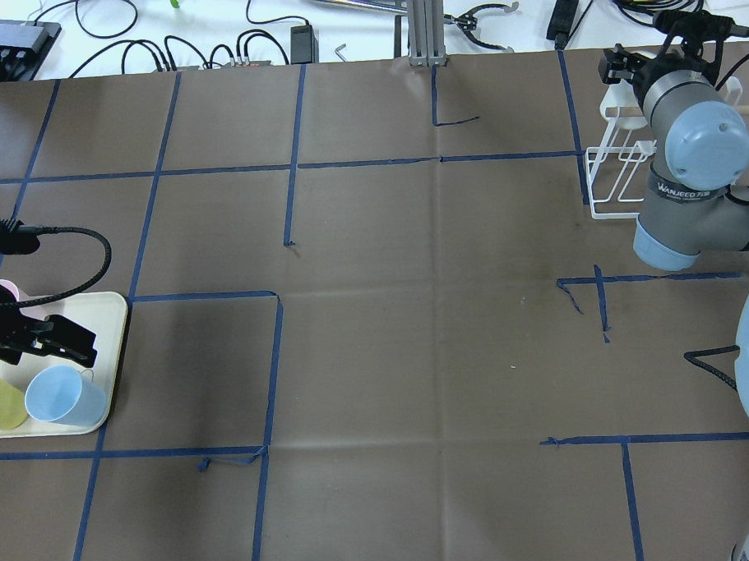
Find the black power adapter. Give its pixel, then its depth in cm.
(304, 45), 120.0 cm
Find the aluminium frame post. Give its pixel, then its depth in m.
(425, 17), 0.972 m
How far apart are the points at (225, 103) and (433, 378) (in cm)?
65.7
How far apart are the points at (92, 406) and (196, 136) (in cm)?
50.7
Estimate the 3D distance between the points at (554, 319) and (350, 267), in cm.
32.5
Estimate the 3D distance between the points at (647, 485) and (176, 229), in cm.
81.4
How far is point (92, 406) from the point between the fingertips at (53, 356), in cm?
15.1
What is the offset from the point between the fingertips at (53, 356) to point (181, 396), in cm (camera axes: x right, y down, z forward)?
7.5, 7.5, 17.0
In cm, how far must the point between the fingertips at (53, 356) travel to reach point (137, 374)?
20.0
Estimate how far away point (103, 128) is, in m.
1.054
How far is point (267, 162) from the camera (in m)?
1.001
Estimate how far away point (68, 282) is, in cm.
91.7
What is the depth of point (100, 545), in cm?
75.5
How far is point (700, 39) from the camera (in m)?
0.635
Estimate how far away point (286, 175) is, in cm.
98.9
